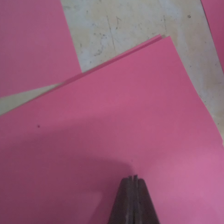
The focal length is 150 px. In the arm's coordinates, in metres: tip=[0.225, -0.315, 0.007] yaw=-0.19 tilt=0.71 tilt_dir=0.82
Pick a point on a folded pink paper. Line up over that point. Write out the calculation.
Folded pink paper: pixel (116, 116)
Where the gripper would land: (126, 180)
Error right in the image ≈ -0.008 m
Error up in the image ≈ 0.036 m
Image right, in the arm's axes = (cos(yaw), sin(yaw)) = (cos(-0.19), sin(-0.19)) = (0.982, -0.189)
Image up, in the arm's axes = (-sin(yaw), cos(yaw)) = (0.189, 0.982)
Move = error right * image right + error up * image up = -0.008 * (0.982, -0.189) + 0.036 * (0.189, 0.982) = (-0.001, 0.037) m
Target = tip + move = (0.225, -0.315) + (-0.001, 0.037) = (0.224, -0.278) m
Length of the move = sqrt((-0.001)^2 + 0.037^2) = 0.037 m
Lined up before moving (within 0.02 m)? 0.037 >= 0.02, so no
